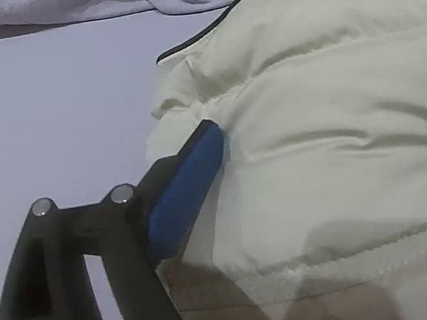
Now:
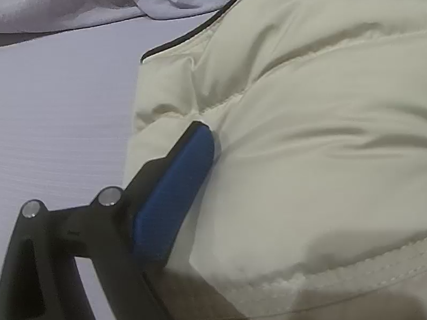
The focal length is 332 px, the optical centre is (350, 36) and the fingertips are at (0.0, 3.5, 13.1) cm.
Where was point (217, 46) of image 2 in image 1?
[224, 43]
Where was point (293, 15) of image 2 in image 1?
[298, 13]
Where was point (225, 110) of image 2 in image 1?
[233, 107]
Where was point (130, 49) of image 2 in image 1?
[142, 43]
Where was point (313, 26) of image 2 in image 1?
[317, 24]
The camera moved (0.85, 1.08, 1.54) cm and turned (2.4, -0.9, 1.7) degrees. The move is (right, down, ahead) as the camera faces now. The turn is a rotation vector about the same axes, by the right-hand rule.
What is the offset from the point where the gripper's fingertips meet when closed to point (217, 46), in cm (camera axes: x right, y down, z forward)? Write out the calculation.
Same point in image 1: (224, 43)
Lens distortion: too large to triangulate
Estimated depth ≈ 12.9 cm
Right of the camera ≈ -5.5 cm
Down from the camera ≈ 0.4 cm
From the fingertips = (right, down, depth) − fingertips = (-5.5, 0.4, 12.9) − (0.0, 3.5, 13.1) = (-5.5, -3.1, -0.2) cm
Between the fingers? no
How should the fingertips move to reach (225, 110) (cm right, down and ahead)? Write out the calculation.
Same point in image 1: (233, 107)
Lens distortion: too large to triangulate
Estimated depth ≈ 12.3 cm
Right of the camera ≈ -5.0 cm
Down from the camera ≈ 2.9 cm
From the fingertips = (right, down, depth) − fingertips = (-5.0, 2.9, 12.3) − (0.0, 3.5, 13.1) = (-5.0, -0.6, -0.8) cm
Between the fingers? maybe
